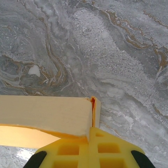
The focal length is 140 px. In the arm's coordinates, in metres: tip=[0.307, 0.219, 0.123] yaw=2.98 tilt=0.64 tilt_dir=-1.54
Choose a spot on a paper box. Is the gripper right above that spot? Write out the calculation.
Paper box: pixel (34, 112)
Spot straight below the gripper: (98, 121)
Offset right in the picture ~ -0.034 m
Offset up in the picture ~ 0.017 m
Picture right, in the arm's axes = (cos(yaw), sin(yaw)) = (cos(2.98), sin(2.98)) = (-0.987, 0.161)
Picture up, in the arm's axes = (-sin(yaw), cos(yaw)) = (-0.161, -0.987)
Move = offset right * picture right + offset up * picture up = -0.034 * (-0.987, 0.161) + 0.017 * (-0.161, -0.987) = (0.031, -0.022) m
Goal = tip + move = (0.307, 0.219) + (0.031, -0.022) = (0.338, 0.197) m
Length of the move = sqrt(0.031**2 + (-0.022)**2) = 0.038 m
Lined up (within 0.02 m)? 0.038 >= 0.02, so no
